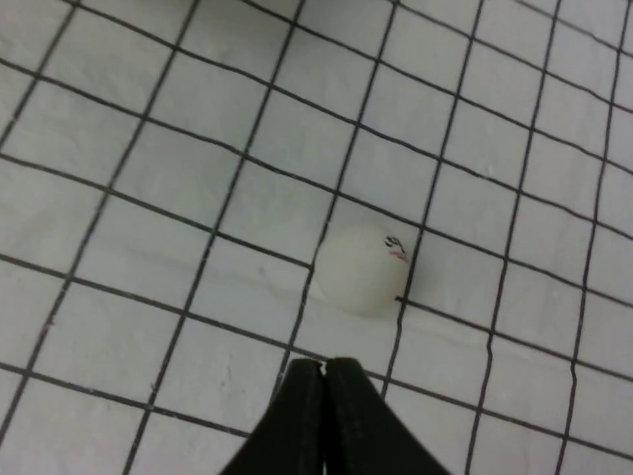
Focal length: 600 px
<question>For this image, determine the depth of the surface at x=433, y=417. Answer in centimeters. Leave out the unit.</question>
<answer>28</answer>
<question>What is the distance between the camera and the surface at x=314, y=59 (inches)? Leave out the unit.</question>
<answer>12</answer>
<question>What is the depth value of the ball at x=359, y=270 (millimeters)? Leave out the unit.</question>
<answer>253</answer>
